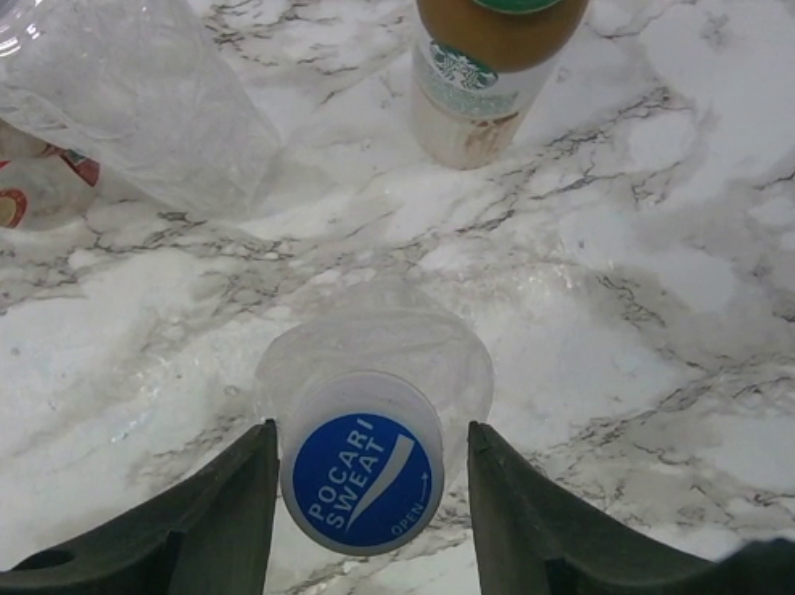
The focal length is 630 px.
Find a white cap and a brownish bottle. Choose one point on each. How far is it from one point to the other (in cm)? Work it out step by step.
White cap: pixel (361, 443), depth ≈ 12.9 cm
Brownish bottle: pixel (498, 24), depth ≈ 17.0 cm
Offset in the image plane ≈ 11.3 cm
Depth offset = 17.0 - 12.9 = 4.1 cm
Distance = √(offset in the image plane² + depth offset²) = √(11.3² + 4.1²) = 12.0 cm
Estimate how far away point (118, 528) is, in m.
0.088
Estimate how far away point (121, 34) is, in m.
0.163
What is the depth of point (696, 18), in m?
0.311
